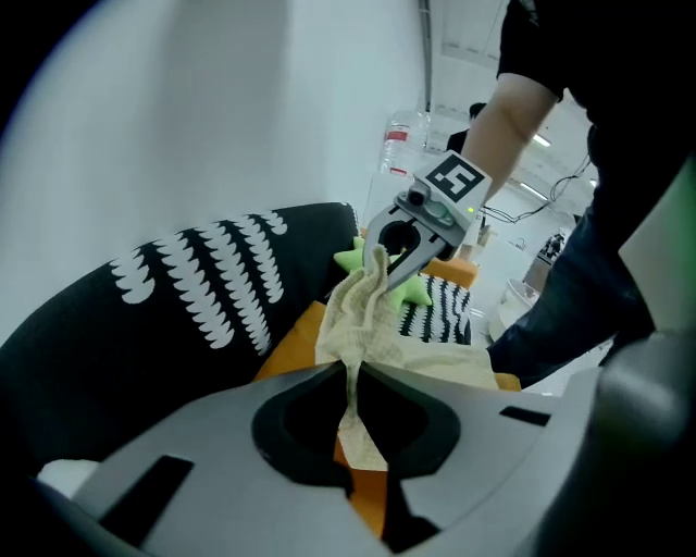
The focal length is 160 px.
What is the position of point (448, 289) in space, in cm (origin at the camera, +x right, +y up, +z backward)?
(41.4, -4.5, -63.1)

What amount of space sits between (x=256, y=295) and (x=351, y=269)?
303 millimetres

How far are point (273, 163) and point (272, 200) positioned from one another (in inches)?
3.56

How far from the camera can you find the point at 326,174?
0.55 meters

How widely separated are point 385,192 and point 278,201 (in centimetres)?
92.2

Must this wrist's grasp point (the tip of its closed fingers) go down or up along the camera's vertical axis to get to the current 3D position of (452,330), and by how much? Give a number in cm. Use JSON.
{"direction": "down", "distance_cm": 11.3}

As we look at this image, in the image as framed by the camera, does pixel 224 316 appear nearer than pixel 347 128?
Yes

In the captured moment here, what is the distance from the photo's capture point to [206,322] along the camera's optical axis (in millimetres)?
194

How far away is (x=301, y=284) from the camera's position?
41.1cm

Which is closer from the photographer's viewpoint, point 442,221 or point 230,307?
point 442,221

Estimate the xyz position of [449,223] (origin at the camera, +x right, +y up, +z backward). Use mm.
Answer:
(118, 66, -172)

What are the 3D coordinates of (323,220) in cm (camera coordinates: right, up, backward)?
(-8.2, 18.2, -48.4)

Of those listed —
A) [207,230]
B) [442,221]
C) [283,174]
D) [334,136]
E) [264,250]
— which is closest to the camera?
[442,221]

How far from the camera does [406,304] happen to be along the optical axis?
21.54 inches

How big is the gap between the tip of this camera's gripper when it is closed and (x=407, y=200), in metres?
0.18

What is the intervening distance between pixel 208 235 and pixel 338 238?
42.0 centimetres

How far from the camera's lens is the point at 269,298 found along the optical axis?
0.31 m

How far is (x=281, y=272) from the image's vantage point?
335 mm

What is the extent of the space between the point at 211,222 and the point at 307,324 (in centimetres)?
26.4

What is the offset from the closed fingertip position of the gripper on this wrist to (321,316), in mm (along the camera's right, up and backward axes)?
(-66, -21, -214)

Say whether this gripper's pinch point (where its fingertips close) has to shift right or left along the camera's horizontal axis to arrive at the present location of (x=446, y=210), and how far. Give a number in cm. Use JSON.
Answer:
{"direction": "right", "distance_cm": 10.6}

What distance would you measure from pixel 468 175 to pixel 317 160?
480mm

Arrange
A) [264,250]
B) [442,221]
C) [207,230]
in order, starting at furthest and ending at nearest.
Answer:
[264,250] → [207,230] → [442,221]

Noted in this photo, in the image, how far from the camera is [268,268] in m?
0.30

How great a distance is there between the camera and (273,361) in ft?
0.77

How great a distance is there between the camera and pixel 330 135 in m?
0.46
